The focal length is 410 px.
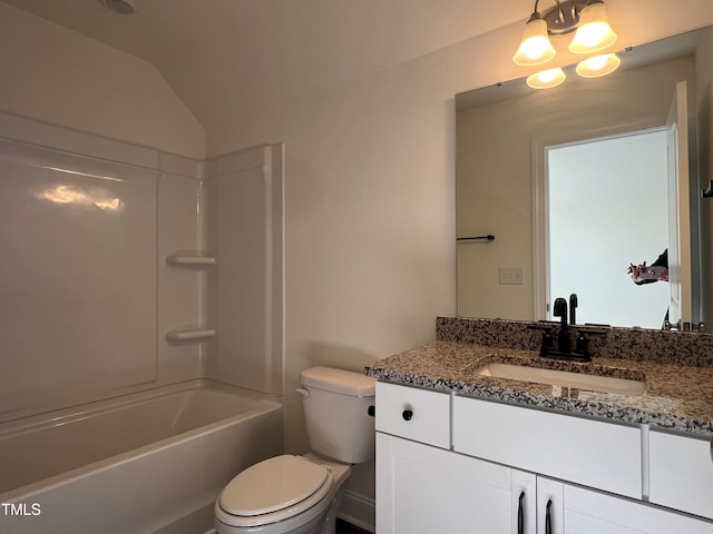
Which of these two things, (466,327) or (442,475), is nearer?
(442,475)

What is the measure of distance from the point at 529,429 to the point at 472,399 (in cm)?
16

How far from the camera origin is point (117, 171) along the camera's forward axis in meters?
2.37

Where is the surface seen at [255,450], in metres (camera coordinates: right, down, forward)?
(-0.53, 0.97, 2.16)

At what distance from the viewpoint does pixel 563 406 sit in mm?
986

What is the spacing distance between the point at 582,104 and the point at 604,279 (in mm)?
652

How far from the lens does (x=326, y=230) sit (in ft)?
7.18

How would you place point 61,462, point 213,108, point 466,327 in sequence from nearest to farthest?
point 466,327
point 61,462
point 213,108

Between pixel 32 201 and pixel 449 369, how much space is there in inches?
85.6

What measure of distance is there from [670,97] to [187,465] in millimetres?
2366

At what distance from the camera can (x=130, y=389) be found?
242cm

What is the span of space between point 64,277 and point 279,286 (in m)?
1.12

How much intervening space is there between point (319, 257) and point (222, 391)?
1.14 m

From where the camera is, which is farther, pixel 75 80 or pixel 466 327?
pixel 75 80

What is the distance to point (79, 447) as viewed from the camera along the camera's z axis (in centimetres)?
212

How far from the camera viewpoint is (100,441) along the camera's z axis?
2203mm

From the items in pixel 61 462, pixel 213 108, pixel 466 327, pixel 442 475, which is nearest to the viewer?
pixel 442 475

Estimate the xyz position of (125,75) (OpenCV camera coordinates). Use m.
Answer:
(-1.35, -1.12, 2.39)

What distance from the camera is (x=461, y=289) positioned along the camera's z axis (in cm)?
174

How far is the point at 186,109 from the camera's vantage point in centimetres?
272

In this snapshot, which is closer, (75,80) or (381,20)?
(381,20)

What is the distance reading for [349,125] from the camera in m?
2.11

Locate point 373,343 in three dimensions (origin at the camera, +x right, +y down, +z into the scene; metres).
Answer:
(0.08, 0.37, 2.01)
